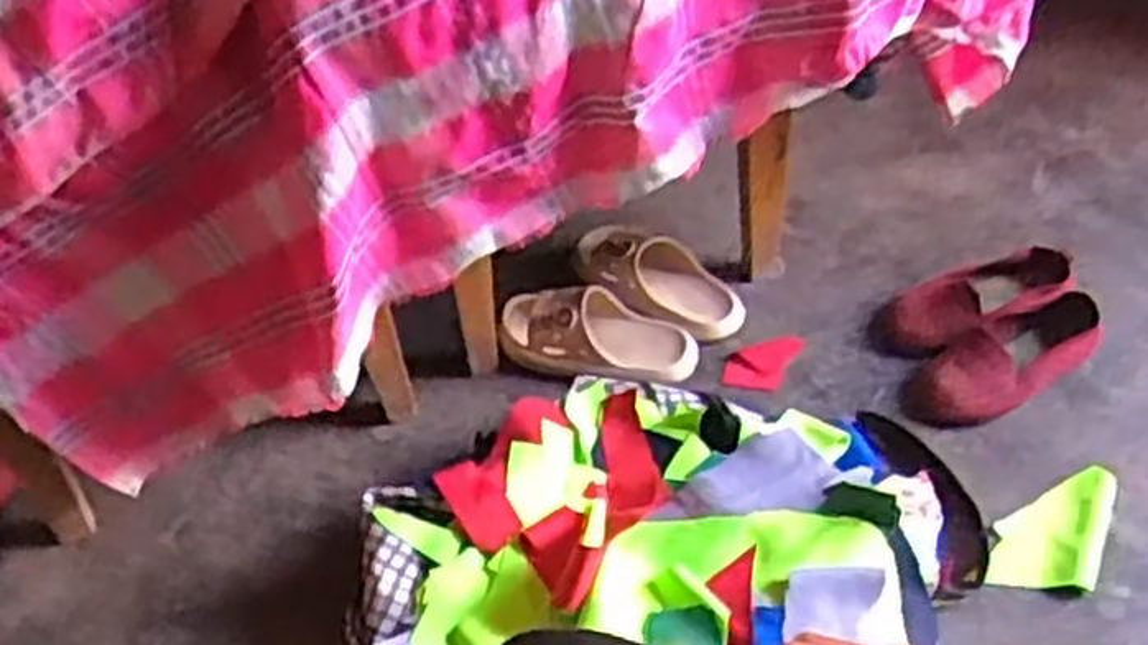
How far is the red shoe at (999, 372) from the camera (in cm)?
120.1
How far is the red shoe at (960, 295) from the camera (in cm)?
127.2
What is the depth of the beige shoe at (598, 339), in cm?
127.3
